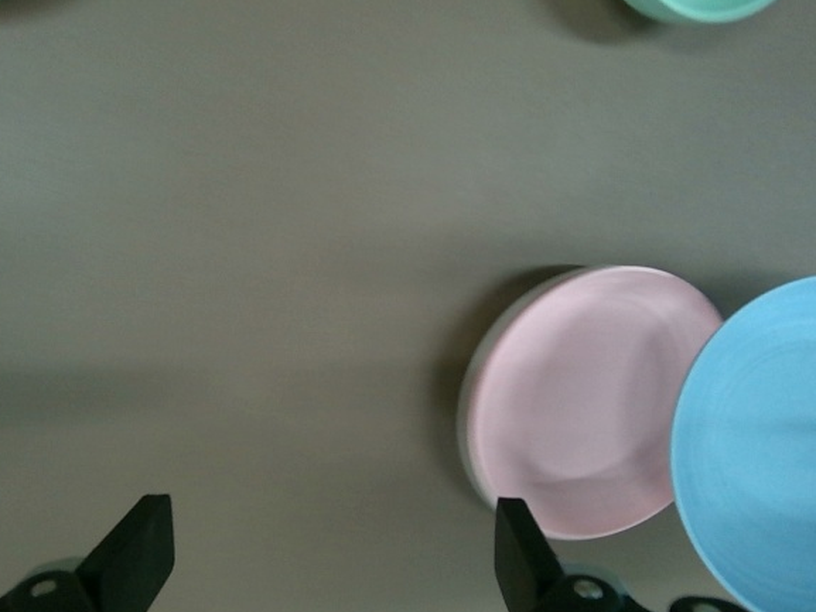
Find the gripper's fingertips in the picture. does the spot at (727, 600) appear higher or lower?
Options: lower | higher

lower

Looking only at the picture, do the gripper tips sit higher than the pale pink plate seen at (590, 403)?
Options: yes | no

no

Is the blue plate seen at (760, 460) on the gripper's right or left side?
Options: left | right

right

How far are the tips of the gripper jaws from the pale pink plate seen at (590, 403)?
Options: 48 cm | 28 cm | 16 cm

28 cm

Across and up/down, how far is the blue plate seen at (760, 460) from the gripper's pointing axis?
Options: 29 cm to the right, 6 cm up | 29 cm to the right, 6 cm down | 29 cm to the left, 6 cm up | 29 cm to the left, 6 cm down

29 cm to the right, 6 cm down

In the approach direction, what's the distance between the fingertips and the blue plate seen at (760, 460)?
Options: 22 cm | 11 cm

22 cm

